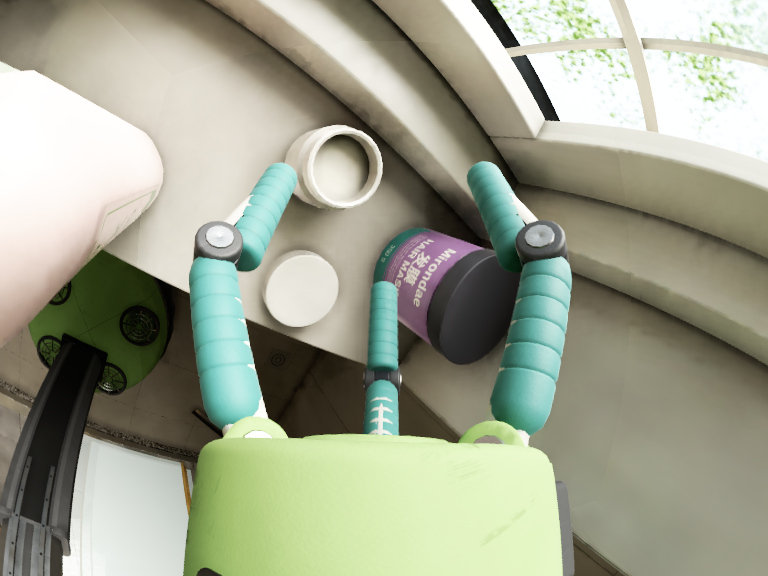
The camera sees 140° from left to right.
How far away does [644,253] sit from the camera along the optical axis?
15.9 cm

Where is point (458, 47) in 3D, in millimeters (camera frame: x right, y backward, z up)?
(44, -144, 142)

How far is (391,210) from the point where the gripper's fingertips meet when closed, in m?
0.131

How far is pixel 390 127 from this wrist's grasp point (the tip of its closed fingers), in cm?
11.1

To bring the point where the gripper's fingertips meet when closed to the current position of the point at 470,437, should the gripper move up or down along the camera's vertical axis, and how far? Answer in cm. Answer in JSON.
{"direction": "down", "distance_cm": 5.3}

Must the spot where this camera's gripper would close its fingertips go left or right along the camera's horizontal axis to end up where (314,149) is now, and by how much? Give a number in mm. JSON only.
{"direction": "left", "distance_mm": 37}

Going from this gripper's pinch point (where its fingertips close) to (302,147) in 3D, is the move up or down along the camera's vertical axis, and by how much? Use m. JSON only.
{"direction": "up", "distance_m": 0.057}

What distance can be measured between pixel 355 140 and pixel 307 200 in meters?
0.049

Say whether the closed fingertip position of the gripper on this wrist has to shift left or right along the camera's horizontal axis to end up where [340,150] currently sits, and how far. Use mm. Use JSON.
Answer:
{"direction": "left", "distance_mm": 26}

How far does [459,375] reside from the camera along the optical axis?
0.887 feet

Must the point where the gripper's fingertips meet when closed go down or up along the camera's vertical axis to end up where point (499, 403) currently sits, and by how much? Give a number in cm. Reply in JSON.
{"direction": "down", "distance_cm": 4.8}

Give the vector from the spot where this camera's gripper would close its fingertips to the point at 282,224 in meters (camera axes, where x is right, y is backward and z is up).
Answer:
(-0.070, -0.081, 0.020)

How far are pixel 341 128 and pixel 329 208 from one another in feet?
0.164

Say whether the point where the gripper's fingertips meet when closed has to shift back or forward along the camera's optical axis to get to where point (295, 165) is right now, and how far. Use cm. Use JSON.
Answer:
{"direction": "forward", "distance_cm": 4.2}

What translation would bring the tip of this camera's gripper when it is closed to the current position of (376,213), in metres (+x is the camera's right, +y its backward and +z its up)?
(-0.005, -0.118, 0.035)

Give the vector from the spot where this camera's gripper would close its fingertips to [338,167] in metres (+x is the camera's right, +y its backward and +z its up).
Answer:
(-0.027, -0.056, 0.051)

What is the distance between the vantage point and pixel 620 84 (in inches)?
46.25

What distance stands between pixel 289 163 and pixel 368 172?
51mm

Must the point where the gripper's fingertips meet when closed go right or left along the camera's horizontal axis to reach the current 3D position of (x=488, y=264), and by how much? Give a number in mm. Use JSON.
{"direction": "right", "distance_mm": 69}

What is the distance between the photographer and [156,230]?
0.534ft
